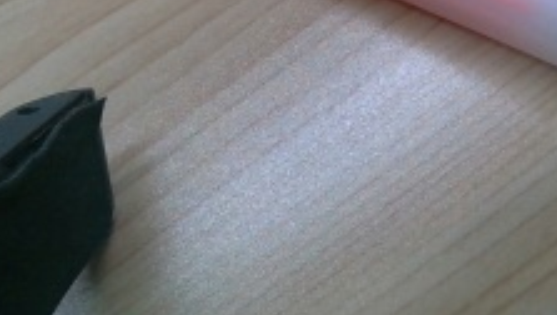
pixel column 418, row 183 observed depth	9.6 centimeters
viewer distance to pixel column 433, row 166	9.7 centimeters
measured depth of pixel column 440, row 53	10.4 centimeters
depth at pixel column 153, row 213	9.9 centimeters
